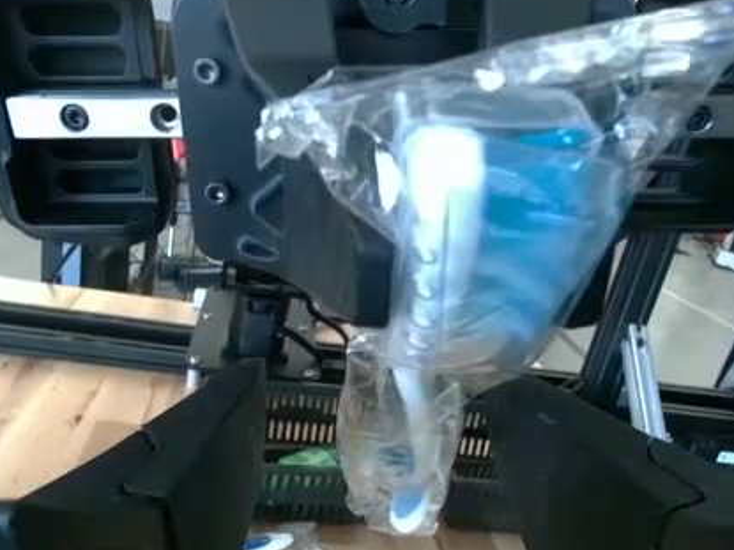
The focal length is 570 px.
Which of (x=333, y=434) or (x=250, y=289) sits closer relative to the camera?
(x=333, y=434)

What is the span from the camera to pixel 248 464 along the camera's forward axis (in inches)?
3.41

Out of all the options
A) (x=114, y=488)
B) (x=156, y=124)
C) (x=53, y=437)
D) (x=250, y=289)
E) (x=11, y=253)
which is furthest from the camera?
(x=11, y=253)

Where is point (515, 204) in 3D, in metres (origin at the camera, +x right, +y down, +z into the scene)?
(0.016, -0.008, 0.063)

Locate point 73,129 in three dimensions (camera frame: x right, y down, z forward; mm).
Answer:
(-68, -33, 128)

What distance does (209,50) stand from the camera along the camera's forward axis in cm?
11.3

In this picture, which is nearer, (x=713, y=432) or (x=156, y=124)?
(x=156, y=124)

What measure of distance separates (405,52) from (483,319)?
8.6 cm

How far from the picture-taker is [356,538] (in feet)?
1.225

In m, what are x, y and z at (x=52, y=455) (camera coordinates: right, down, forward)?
(-0.223, 0.127, 0.383)

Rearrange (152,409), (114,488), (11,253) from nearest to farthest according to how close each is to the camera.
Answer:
(114,488)
(152,409)
(11,253)

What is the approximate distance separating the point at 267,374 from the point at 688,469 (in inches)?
18.33

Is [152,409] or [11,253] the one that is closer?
[152,409]

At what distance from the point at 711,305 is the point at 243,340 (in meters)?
4.245

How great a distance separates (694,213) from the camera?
157 millimetres

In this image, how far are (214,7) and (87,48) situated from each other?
42 mm

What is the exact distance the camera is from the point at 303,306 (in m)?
0.621

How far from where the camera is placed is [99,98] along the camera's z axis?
0.128 metres

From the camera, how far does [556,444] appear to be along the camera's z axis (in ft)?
0.264

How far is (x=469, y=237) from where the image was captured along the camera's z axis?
62 mm

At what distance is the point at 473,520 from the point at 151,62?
36.8cm

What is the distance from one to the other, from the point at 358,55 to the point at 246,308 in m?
0.422

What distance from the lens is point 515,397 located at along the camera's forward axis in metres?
0.094
